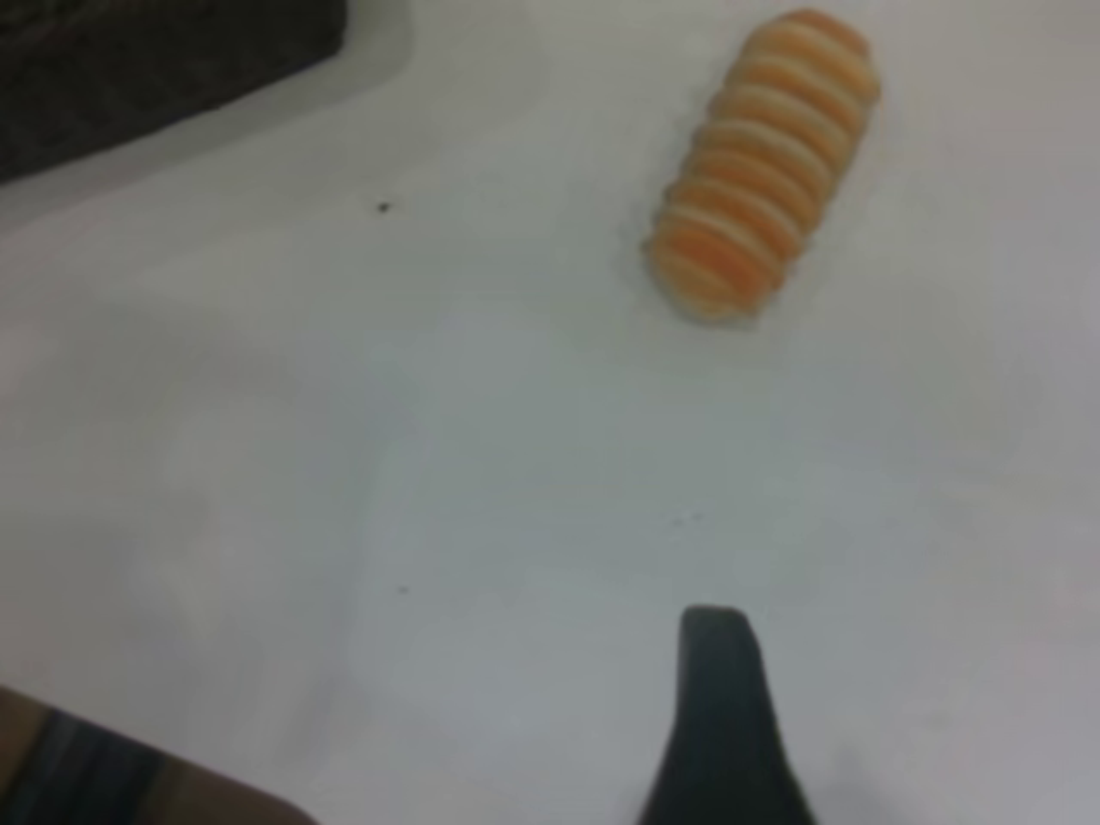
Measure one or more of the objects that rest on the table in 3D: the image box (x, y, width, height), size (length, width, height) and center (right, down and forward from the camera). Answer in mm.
orange striped bread roll: [646, 10, 234, 311], [144, 60, 43], [91, -103, 449] mm

